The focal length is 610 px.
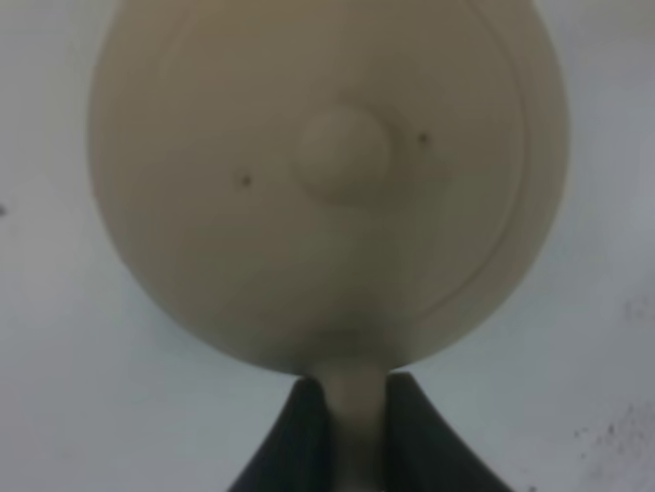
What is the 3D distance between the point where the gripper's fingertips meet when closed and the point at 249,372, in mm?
80

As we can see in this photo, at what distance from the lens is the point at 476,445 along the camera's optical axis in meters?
0.211

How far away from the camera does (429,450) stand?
0.088 metres

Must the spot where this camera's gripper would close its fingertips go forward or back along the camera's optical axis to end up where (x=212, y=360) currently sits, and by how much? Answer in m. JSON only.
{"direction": "forward", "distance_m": 0.072}

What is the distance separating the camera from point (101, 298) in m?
0.185

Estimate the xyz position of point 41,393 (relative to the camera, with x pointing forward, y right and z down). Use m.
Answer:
(0.186, -0.085, 0.043)

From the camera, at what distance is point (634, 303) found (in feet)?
0.698

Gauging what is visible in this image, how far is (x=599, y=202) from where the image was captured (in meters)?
0.205

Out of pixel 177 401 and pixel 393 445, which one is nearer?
pixel 393 445

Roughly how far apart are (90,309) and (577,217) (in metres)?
0.157

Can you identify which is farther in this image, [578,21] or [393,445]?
[578,21]

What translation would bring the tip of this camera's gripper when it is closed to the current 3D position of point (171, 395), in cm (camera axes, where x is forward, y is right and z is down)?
(7.2, -5.2, 1.4)

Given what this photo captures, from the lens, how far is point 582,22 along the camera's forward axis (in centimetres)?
19.7

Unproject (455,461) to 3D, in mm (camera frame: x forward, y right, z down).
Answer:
(85, 18, 29)

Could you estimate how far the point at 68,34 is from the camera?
17.4cm

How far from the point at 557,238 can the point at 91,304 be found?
14.9 cm

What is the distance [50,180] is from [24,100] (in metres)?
0.023

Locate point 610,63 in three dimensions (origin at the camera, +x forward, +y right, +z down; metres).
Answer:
(0.200, 0.092, -0.060)

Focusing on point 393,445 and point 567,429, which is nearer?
point 393,445

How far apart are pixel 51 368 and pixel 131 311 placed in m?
0.029

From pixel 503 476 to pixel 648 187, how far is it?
10.9 centimetres

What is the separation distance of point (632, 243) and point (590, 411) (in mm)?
60

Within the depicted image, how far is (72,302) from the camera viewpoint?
0.603ft

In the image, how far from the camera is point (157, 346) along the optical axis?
0.189m

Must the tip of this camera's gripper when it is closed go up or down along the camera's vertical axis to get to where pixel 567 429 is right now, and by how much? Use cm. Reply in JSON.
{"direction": "down", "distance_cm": 3.2}
